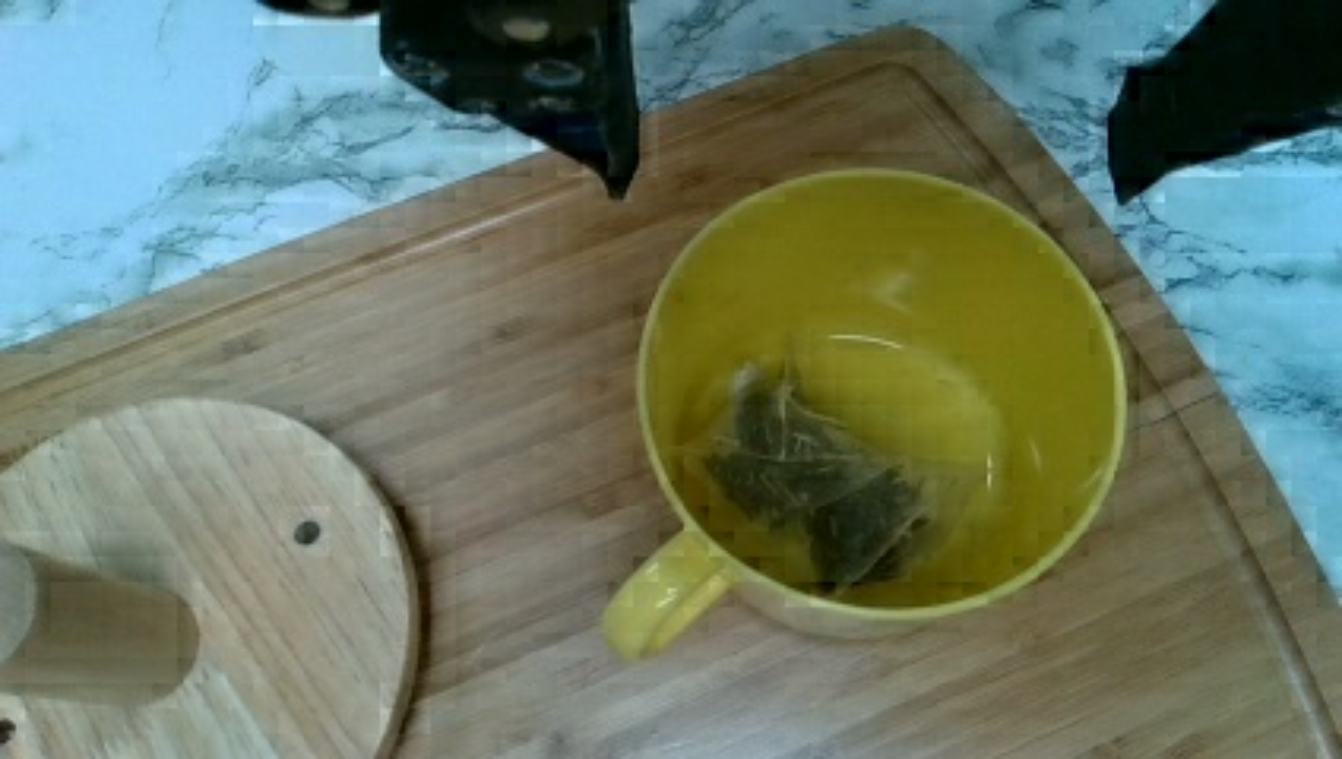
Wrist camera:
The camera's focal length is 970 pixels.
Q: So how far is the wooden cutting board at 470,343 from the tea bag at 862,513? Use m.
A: 0.138 meters
